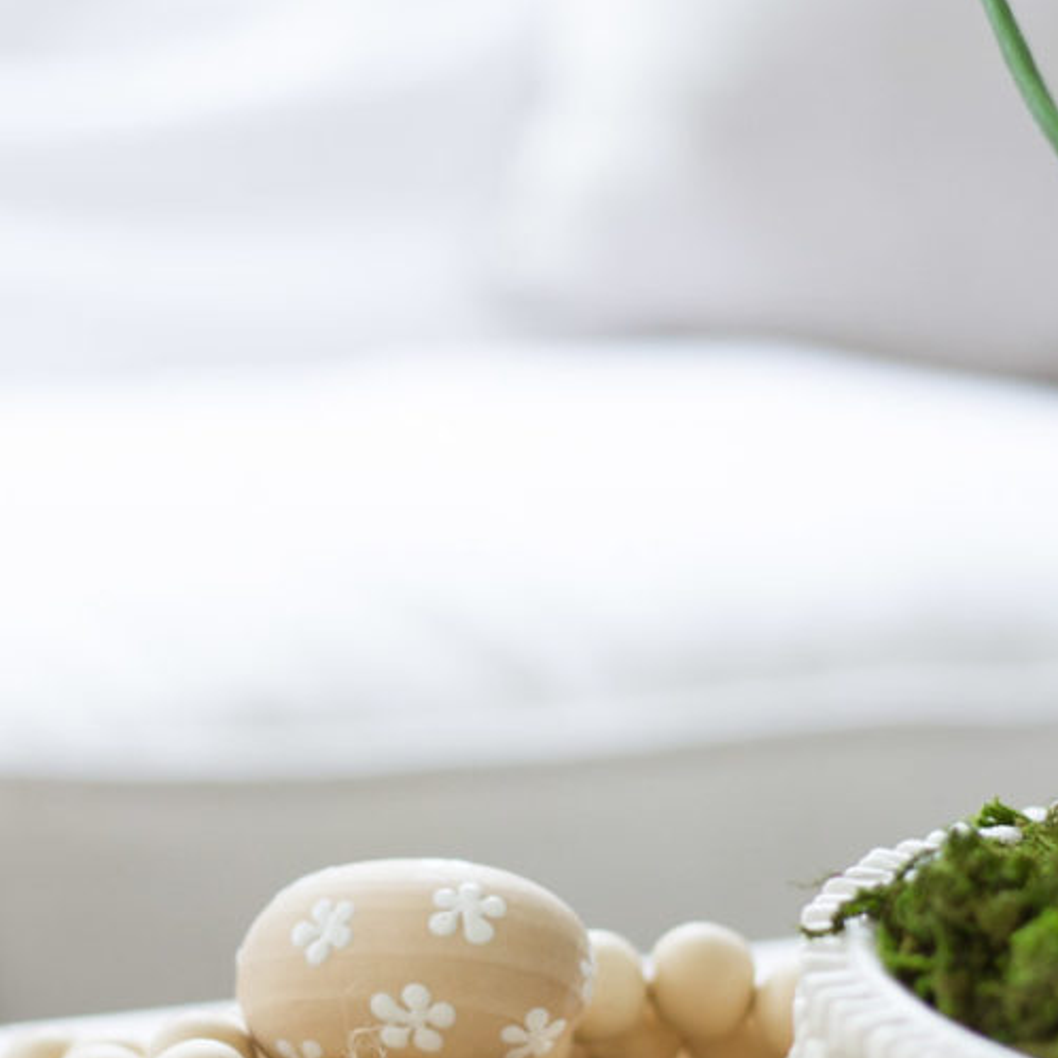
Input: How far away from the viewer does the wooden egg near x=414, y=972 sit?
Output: 66.3 centimetres
